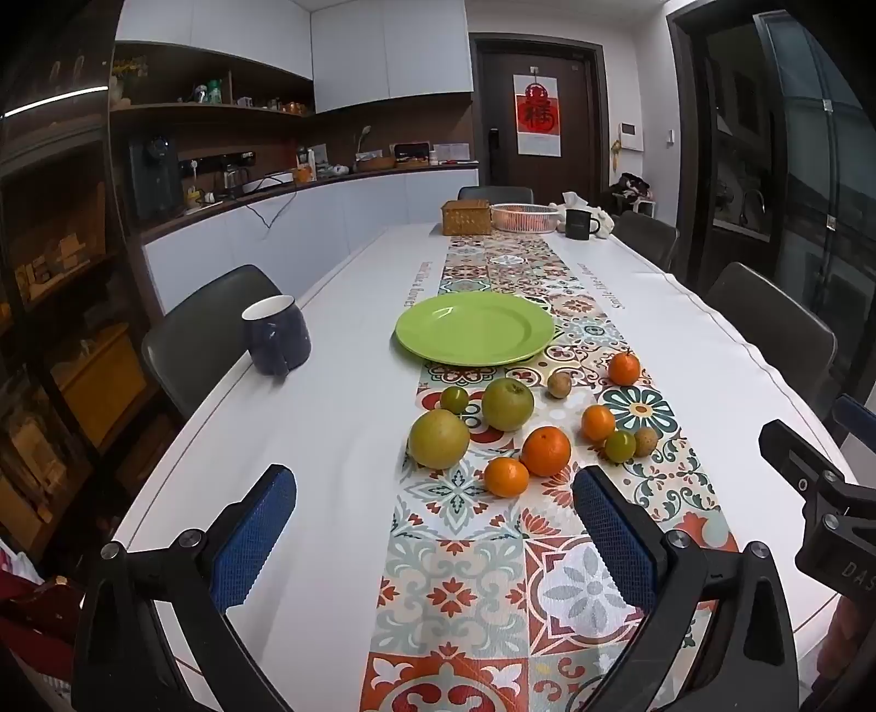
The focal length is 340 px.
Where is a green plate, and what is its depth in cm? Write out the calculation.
Position in the image: (460, 327)
Edge pixels: (395, 332), (553, 326)
Apparent size = sqrt((553 - 395)^2 + (332 - 326)^2) = 158 px
Actual size ≈ 21.6 cm
Distance = focal length * actual size / apparent size = 340 * 21.6 / 158 = 46.5 cm
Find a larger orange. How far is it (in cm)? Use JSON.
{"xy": [546, 453], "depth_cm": 25.2}
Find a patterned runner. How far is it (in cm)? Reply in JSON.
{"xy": [500, 607], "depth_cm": 17.8}
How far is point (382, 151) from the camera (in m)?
1.987
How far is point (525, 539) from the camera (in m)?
0.219
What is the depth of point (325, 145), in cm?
196.8
